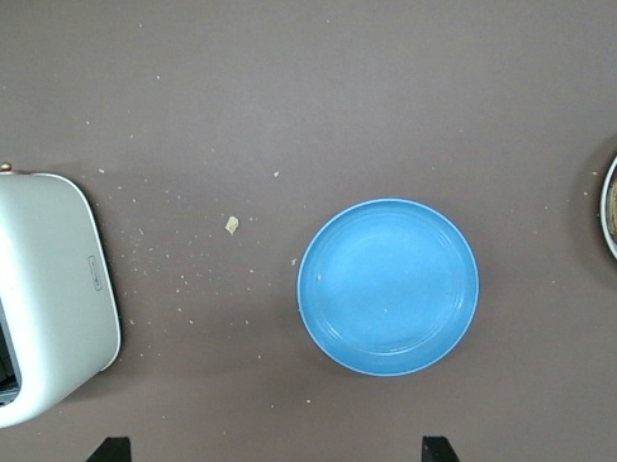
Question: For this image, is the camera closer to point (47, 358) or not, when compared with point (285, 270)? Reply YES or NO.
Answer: YES

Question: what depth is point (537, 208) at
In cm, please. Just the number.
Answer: 54.5

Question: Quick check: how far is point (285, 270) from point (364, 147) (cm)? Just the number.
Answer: 16.2

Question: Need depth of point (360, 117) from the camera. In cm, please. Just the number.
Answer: 54.0

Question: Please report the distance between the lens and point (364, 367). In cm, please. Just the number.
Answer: 54.7

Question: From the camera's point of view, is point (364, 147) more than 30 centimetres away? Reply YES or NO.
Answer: YES

